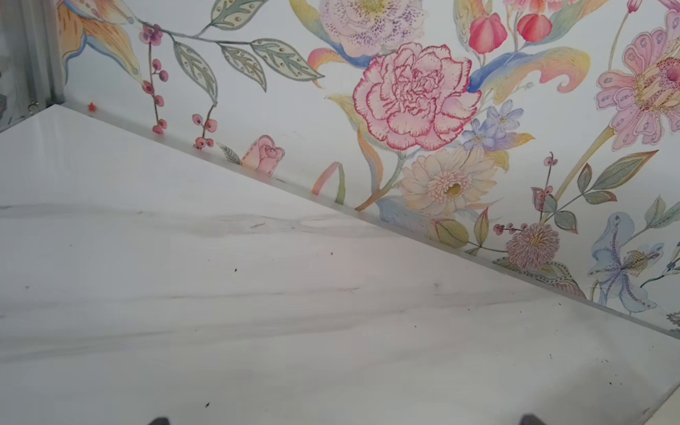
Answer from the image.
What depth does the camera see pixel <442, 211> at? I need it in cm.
54.1

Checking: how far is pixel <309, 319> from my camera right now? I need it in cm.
33.3

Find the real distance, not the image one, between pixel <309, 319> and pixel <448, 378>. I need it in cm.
15.4

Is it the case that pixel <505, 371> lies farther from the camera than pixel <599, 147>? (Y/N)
N.

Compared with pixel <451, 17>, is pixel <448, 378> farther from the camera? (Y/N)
N.

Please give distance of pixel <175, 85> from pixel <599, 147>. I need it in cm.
57.6

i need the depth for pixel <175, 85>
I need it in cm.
46.3

